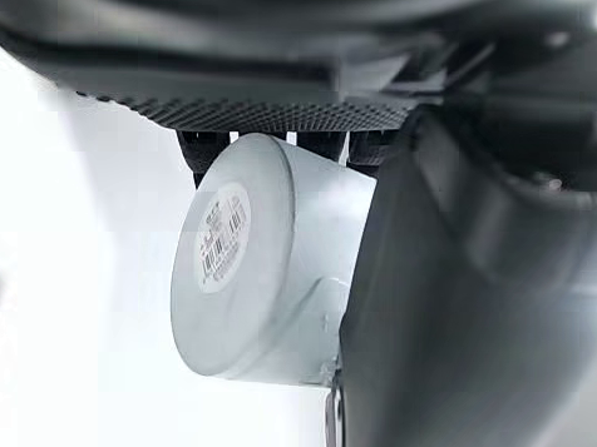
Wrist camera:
the depth at the spot at (190,142) in centimeters? Return JSON. -> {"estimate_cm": 12.0}
Now determine: the spot at (221,109) or the spot at (272,16), which is farther from the camera? Return JSON. -> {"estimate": "spot at (221,109)"}
Give an estimate of the distance between the spot at (272,16) and the spot at (221,109). I need it in centimeters. Return JSON. -> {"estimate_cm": 3.0}
distance camera the spot at (232,124)
I need it in centimeters. Return JSON. -> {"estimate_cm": 9.0}
From the spot at (232,124), how far is the spot at (230,210) in centimeters? Return JSON. -> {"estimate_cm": 2.6}
how about the spot at (271,353), is it farther than 6 centimeters from the camera
Return JSON. -> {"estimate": true}
Depth estimate for the spot at (230,210), please. I need it in centimeters. Return JSON. -> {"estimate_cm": 10.6}
What's the depth to the spot at (388,172) in centimeters? Return JSON. -> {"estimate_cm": 6.5}
